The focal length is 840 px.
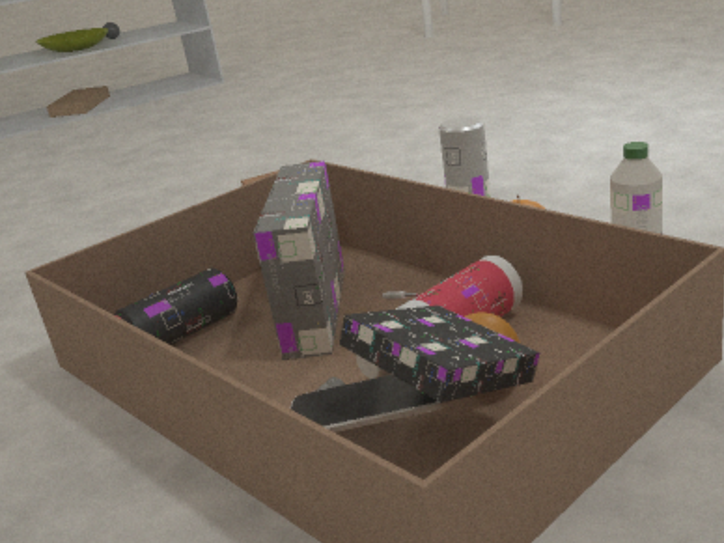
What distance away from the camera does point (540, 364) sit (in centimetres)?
82.7

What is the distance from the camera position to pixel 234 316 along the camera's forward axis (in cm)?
103.1

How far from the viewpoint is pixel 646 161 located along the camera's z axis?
3.257 feet

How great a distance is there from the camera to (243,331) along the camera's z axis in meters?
0.993

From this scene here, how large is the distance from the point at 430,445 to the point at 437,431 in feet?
0.063

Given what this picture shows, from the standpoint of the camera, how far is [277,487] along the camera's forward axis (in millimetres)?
678

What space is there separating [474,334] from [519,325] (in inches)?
7.90

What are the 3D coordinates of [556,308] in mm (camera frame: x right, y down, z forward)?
(217, 41, 920)

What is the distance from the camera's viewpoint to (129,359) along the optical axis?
0.809 metres

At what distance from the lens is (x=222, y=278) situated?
3.292 feet

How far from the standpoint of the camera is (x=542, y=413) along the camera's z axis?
587 mm

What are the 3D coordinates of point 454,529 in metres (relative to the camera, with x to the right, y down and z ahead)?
(0.060, 0.169, 0.545)

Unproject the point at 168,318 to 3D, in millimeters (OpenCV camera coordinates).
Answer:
(-213, 52, 957)

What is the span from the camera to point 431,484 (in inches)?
20.39
